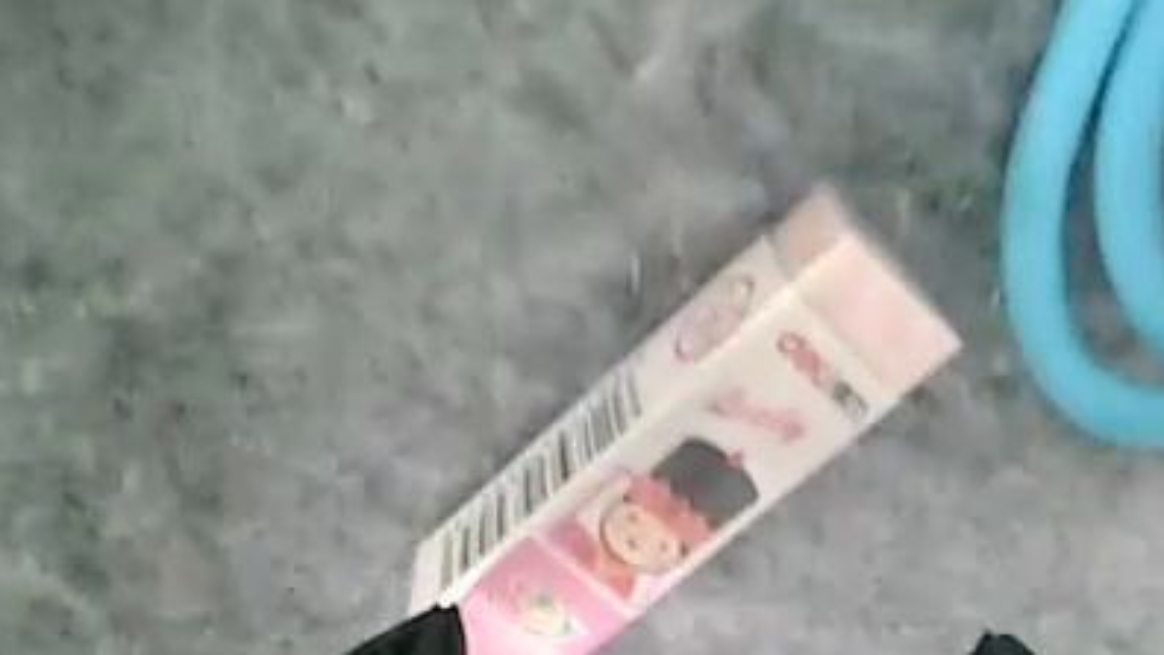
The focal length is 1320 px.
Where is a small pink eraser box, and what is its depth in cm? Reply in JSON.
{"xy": [809, 336], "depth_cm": 11.8}
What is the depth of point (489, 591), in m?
0.132
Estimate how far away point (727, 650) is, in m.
0.152
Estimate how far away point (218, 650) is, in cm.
15.3
